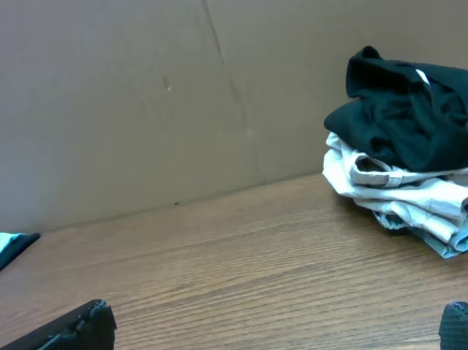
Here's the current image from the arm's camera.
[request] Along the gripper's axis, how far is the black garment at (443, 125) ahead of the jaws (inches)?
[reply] 10.5 in
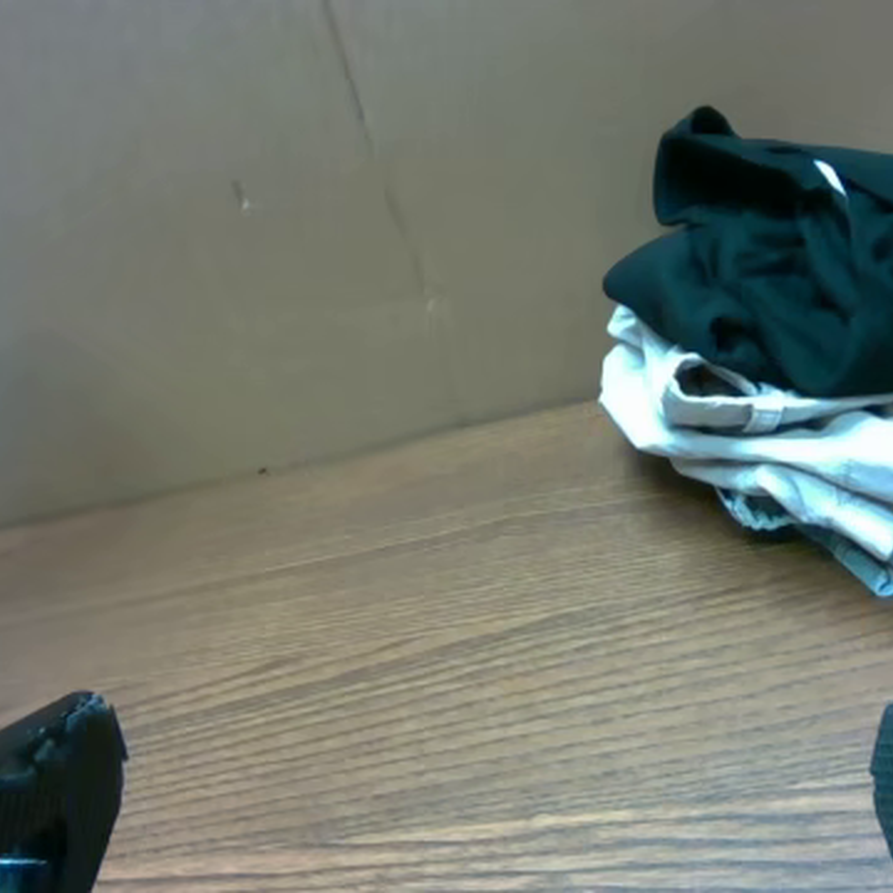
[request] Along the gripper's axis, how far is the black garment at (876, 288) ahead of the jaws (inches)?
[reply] 10.5 in
